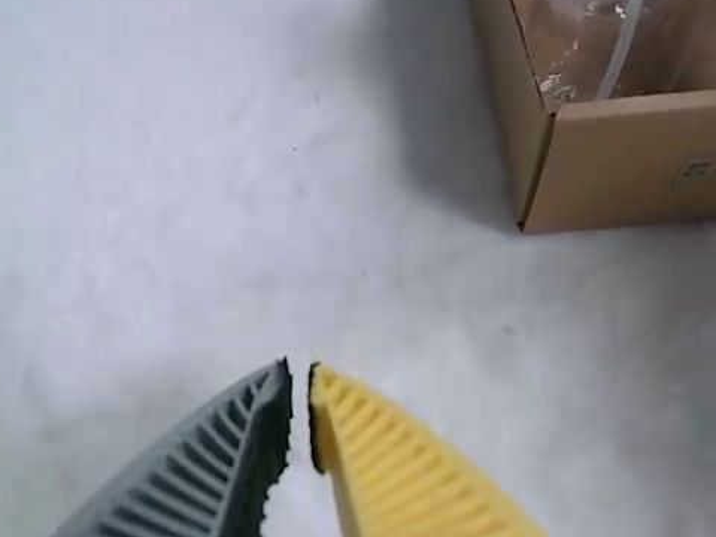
What is the depth value of the box @ (648, 163)? Use inches. 6.9in
Tell me the distance from the camera to the surface at (521, 351). Use inches. 7.4in
what is distance of the surface at (661, 49) to the camera
Use inches. 9.1in
Give me the range from the camera to the surface at (467, 78). Use inches. 9.3in
How far are the box @ (648, 163) and the surface at (521, 351) from each other? Use inches. 2.3in
The surface at (12, 527): how much farther than the surface at (109, 516)? Use inches. 3.4in
